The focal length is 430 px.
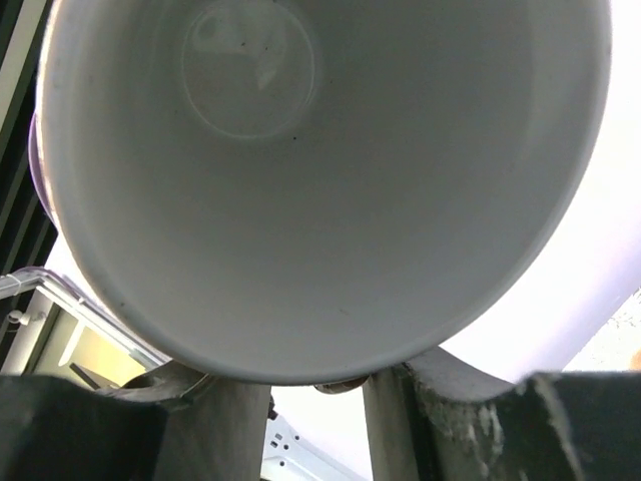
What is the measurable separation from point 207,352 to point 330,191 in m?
0.06

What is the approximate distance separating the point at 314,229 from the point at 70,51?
6.4 cm

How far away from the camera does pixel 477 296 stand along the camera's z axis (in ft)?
0.28

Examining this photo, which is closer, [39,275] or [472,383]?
[472,383]

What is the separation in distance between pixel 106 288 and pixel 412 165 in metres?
0.07

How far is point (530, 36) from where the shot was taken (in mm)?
82

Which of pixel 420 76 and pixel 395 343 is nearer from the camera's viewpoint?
pixel 395 343

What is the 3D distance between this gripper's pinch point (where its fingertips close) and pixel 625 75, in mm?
699

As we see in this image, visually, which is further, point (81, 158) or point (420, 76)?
point (420, 76)

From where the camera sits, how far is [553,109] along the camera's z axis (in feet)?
0.27

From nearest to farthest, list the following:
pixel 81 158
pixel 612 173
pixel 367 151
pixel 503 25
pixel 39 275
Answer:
pixel 81 158 → pixel 503 25 → pixel 367 151 → pixel 612 173 → pixel 39 275

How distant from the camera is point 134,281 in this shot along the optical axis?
7.2 centimetres

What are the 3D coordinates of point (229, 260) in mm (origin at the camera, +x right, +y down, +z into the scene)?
(-20, 4, 97)

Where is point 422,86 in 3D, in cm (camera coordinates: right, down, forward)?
(2.5, -3.7, 10.5)

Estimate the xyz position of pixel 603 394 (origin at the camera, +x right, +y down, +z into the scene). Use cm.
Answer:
(2.1, 1.1, 3.2)

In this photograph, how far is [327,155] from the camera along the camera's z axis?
0.12m

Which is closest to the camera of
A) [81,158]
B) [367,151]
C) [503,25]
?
[81,158]

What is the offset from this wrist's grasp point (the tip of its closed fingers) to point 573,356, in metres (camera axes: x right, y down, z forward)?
(0.405, 0.165, 0.537)

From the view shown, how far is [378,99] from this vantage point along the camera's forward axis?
4.54 inches

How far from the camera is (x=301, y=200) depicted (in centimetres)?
11.4

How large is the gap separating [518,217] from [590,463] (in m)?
0.06

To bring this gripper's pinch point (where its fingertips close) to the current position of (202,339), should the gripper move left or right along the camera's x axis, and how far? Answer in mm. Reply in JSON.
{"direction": "left", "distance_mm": 19}

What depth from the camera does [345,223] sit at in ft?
0.35

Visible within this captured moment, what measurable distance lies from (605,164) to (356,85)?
68.1 cm

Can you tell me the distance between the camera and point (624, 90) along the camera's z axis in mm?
628

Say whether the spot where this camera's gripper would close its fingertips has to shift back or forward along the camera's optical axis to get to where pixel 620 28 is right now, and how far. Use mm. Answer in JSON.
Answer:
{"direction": "forward", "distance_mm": 466}

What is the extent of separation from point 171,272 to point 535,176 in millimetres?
73
